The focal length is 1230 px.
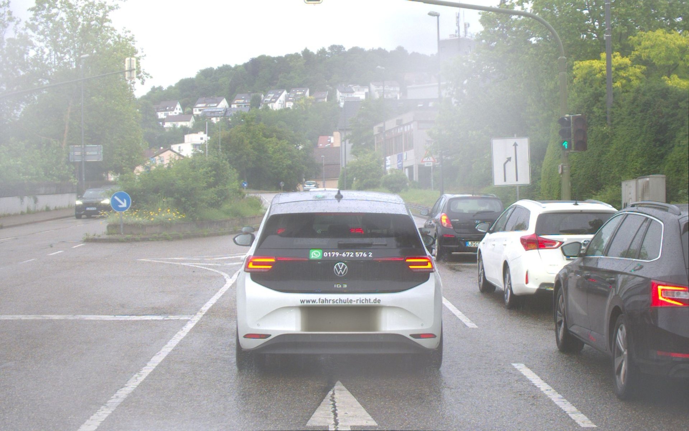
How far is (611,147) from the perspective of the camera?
31.8 metres

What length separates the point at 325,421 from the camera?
9.71 metres

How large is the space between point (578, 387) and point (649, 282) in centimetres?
189

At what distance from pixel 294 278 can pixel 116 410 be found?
187 centimetres

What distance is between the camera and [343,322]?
970cm

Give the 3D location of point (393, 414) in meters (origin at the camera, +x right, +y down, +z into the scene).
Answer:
(0.40, 1.58, 9.64)

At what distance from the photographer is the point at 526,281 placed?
51.7 ft

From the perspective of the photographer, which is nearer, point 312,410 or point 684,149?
point 312,410

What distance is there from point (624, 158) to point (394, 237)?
22140mm

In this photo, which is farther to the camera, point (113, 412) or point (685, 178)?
point (685, 178)

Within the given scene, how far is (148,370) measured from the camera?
10658 mm

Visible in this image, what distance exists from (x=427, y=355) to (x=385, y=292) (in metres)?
0.61

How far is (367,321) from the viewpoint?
382 inches

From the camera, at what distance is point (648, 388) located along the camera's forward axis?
8.24m

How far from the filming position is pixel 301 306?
9695 millimetres

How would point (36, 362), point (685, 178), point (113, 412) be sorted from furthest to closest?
point (685, 178)
point (36, 362)
point (113, 412)

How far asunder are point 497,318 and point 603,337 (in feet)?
17.3

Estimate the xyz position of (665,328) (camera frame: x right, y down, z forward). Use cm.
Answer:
(222, 80, 844)

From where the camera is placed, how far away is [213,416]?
27.8ft

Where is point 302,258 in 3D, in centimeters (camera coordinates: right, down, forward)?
(-32, 37, 980)

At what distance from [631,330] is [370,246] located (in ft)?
7.63

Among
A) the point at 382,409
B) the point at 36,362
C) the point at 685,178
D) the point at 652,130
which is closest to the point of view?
the point at 382,409
